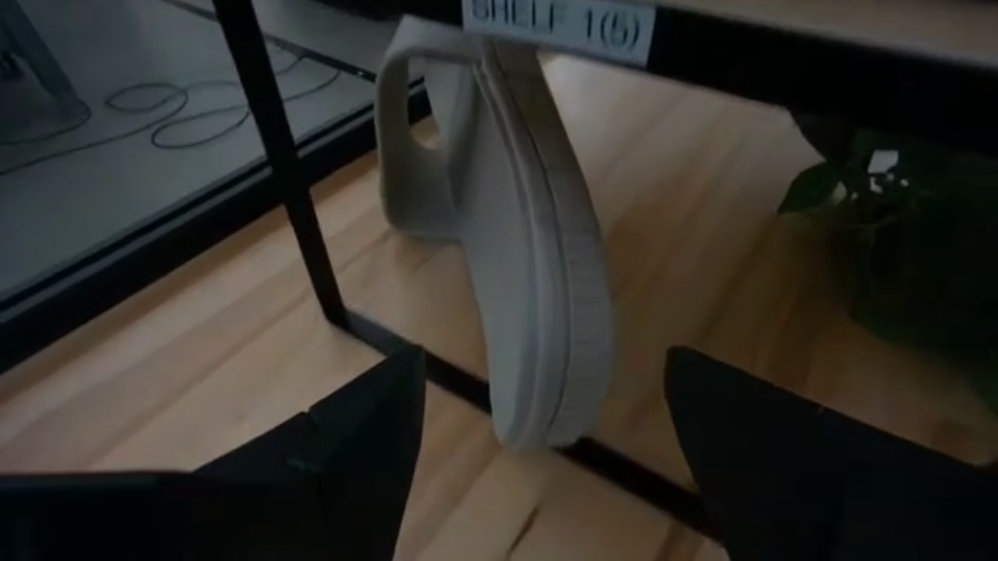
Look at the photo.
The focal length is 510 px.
* **fingertip closer (the plant at [913, 211] or the resting grey slide at [487, 194]):** the resting grey slide
